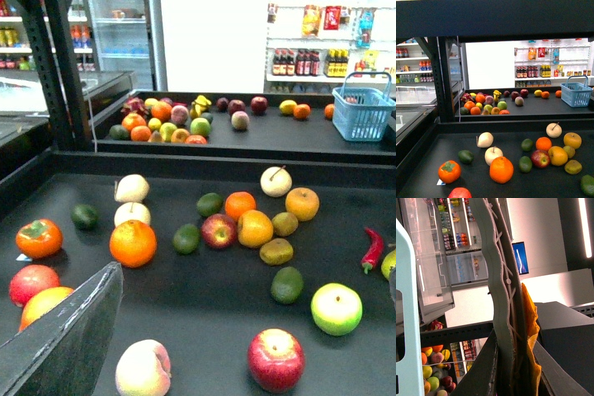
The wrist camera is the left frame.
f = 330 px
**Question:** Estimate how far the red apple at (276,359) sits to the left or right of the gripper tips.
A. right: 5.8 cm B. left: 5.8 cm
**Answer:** A

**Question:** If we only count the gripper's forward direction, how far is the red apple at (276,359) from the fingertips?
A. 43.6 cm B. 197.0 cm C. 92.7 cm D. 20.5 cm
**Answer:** D

